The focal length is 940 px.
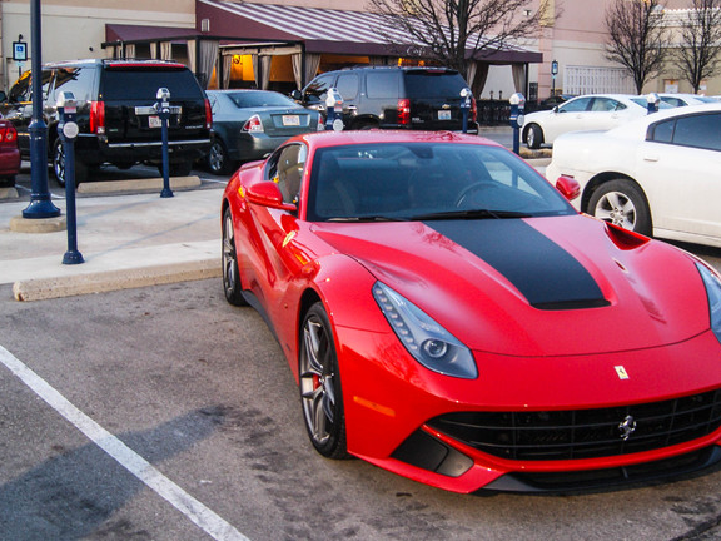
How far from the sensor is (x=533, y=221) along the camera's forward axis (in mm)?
4959

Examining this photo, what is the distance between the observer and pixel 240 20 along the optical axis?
3279 centimetres

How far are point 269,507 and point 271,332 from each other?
2.32 metres

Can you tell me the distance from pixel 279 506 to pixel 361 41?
1151 inches

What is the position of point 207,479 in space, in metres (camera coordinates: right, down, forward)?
(-0.65, 0.89, 4.00)

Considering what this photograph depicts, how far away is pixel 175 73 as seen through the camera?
13936 millimetres

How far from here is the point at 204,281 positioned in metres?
7.89

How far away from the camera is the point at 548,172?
33.2ft

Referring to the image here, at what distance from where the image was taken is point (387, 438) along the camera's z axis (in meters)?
3.66

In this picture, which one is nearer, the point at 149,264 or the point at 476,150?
the point at 476,150

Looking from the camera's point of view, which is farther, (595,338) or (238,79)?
(238,79)

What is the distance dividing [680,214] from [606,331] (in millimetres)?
5201

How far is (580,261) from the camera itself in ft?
14.2

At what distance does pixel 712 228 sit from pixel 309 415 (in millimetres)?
5294

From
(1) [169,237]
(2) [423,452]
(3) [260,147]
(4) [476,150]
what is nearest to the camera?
(2) [423,452]

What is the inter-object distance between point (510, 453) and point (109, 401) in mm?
2373

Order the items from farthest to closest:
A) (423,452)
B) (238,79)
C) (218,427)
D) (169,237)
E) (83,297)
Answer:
(238,79)
(169,237)
(83,297)
(218,427)
(423,452)

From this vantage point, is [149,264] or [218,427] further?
[149,264]

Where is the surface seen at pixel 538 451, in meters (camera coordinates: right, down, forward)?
(0.67, 0.68, 3.50)

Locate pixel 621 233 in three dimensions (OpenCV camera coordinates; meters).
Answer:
(1.40, -0.20, 5.02)

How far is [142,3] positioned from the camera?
3363cm

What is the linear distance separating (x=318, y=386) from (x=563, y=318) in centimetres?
115

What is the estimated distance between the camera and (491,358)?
11.8 feet
